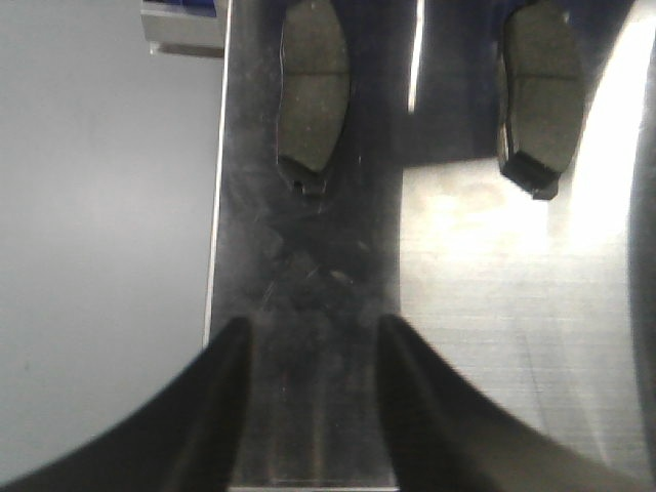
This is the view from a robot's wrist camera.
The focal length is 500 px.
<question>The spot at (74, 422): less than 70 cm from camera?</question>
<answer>no</answer>
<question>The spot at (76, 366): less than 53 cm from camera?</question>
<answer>no</answer>
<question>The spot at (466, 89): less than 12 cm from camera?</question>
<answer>no</answer>
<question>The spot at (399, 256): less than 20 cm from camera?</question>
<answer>no</answer>
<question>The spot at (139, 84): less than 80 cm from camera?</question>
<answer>no</answer>
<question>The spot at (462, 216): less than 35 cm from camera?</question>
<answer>yes</answer>
